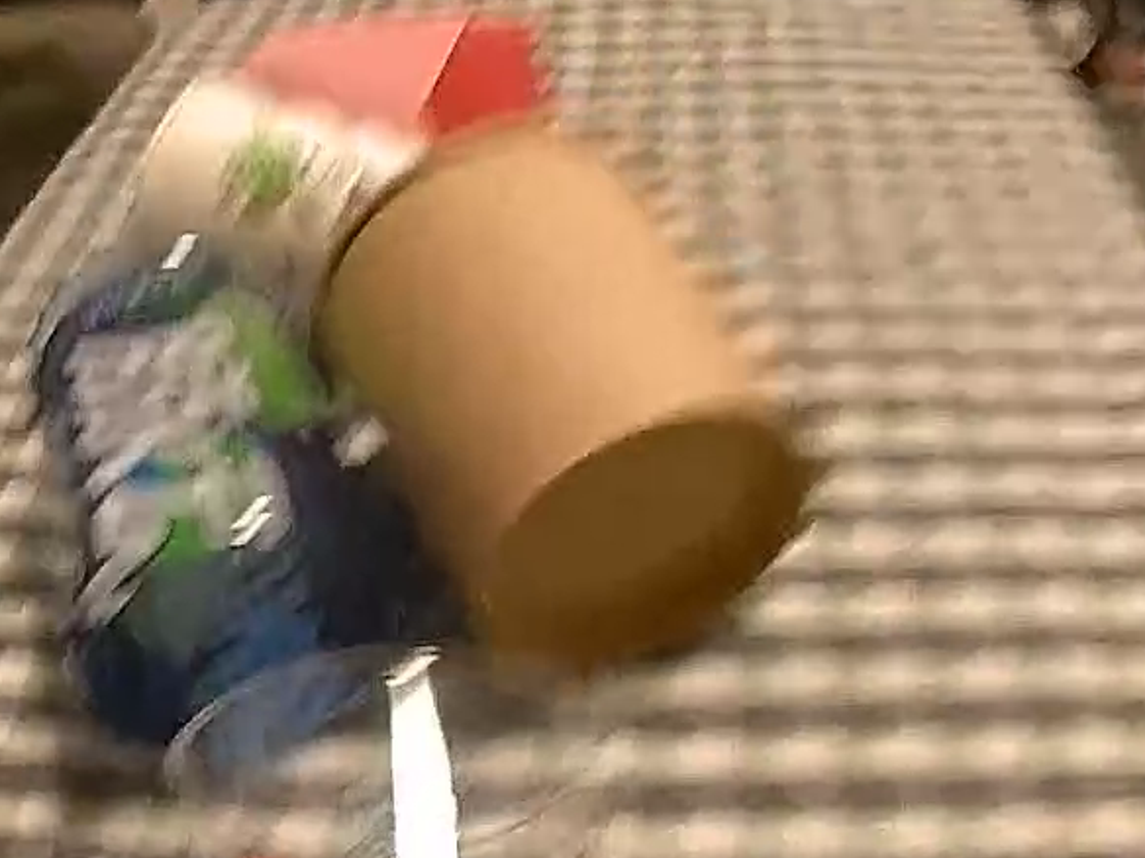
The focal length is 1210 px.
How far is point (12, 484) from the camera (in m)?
0.309
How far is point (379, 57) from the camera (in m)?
0.341
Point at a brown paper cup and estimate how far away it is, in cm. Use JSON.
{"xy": [595, 459], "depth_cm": 20.7}
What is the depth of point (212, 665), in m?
0.220
